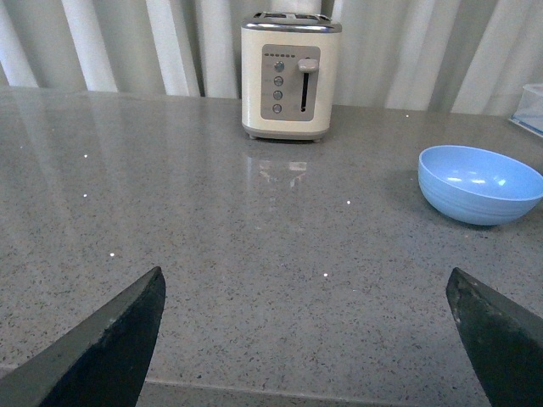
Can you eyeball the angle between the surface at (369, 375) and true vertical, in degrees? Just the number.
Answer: 90
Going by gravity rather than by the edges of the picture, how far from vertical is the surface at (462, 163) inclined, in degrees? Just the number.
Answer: 22
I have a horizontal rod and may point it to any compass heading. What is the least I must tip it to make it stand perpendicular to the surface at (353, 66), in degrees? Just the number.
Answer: 4
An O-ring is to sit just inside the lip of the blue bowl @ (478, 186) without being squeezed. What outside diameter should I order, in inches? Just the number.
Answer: 5.1
